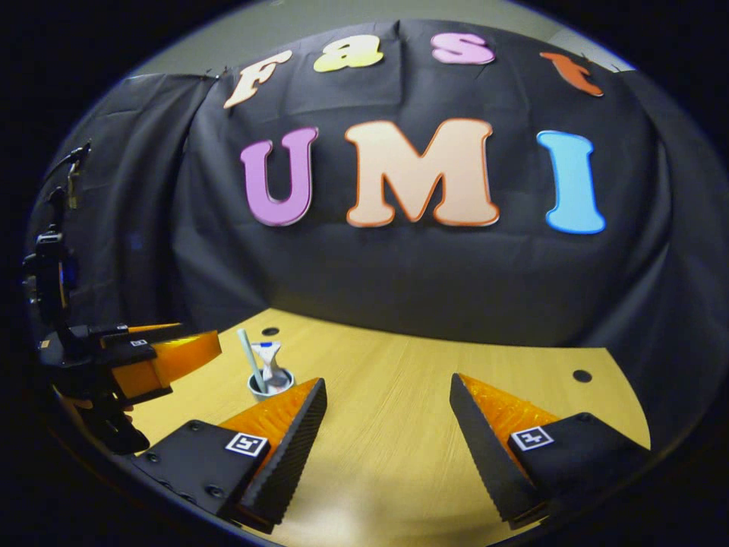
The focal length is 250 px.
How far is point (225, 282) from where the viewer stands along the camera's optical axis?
0.811 meters

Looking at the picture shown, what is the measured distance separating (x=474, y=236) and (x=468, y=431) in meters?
0.538

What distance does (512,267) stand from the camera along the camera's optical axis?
528mm

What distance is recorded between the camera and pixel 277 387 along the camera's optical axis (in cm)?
37.3

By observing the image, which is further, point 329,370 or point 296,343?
point 296,343

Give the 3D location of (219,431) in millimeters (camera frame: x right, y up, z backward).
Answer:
(-67, -76, -69)

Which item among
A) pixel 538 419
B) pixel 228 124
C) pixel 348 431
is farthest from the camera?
pixel 228 124

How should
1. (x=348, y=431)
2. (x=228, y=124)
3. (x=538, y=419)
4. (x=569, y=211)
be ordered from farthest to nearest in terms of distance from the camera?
(x=228, y=124) → (x=569, y=211) → (x=348, y=431) → (x=538, y=419)

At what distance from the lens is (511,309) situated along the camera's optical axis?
556 mm

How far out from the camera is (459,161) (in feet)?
1.688

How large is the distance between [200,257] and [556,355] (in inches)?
49.17

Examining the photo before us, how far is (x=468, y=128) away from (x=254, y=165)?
2.203 ft

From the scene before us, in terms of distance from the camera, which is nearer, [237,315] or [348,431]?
[348,431]

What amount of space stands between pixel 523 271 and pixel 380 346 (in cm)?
45.9

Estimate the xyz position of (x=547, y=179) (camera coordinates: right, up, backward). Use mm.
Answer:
(452, 278, -439)

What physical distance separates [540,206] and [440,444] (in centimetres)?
63.5

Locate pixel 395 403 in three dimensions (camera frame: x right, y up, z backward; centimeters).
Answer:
(5.8, -30.6, -43.7)

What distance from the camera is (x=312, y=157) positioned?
0.650m

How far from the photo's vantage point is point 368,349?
0.656m

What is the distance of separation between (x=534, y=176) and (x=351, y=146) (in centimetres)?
50.5

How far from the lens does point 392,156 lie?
57.3cm

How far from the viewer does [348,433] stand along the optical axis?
14.05 inches

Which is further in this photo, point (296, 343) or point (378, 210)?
point (296, 343)
